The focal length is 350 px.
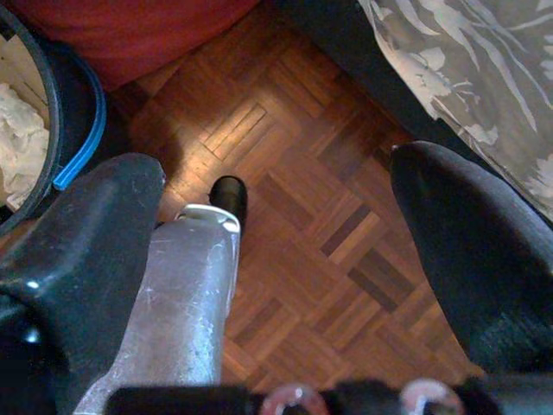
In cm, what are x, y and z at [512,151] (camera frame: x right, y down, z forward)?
(29.2, -7.1, 42.0)

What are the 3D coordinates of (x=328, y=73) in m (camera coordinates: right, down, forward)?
(0.099, -0.249, 0.630)

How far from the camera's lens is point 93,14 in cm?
42.5

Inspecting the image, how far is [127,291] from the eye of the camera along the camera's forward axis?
7.5 centimetres

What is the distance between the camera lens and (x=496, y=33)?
0.309 m

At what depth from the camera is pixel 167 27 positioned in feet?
1.732

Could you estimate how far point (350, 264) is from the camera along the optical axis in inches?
26.43

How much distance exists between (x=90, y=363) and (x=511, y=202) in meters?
0.085

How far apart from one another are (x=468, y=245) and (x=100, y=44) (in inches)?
21.61

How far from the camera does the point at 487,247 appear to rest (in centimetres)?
6.4

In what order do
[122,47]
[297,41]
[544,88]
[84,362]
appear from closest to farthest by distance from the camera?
1. [84,362]
2. [544,88]
3. [122,47]
4. [297,41]

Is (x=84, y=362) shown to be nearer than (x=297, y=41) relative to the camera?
Yes

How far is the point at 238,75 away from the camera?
2.053 ft

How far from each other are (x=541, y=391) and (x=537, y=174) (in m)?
0.477

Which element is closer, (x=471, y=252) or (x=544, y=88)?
(x=471, y=252)

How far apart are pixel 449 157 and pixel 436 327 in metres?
0.711

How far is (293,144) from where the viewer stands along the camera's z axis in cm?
64.7

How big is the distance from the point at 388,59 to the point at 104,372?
449 millimetres

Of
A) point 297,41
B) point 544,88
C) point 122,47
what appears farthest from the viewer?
point 297,41

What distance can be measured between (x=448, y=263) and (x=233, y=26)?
0.644m

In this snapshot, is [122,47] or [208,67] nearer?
[122,47]

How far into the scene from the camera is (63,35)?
1.411 ft

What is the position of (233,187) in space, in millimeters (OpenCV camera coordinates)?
(-75, -40, 638)
